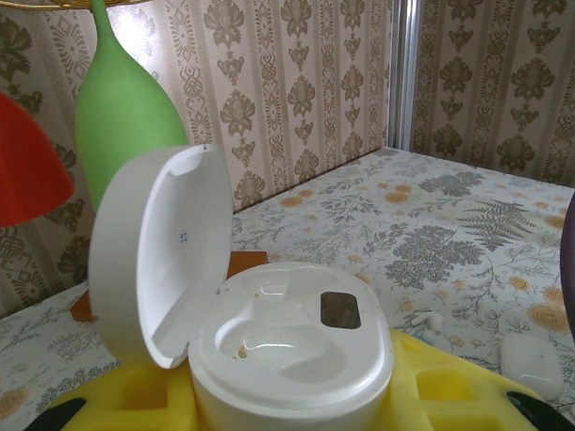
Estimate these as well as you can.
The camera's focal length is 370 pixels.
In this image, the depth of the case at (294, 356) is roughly 2.7in.
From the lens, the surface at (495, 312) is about 15.2in away.
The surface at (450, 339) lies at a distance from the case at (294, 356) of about 13.6in.
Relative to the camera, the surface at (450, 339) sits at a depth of 14.2in.
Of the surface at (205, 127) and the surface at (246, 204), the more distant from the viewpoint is the surface at (246, 204).
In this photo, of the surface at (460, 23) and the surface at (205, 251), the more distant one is the surface at (460, 23).
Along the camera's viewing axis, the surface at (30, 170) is 11.3in out.
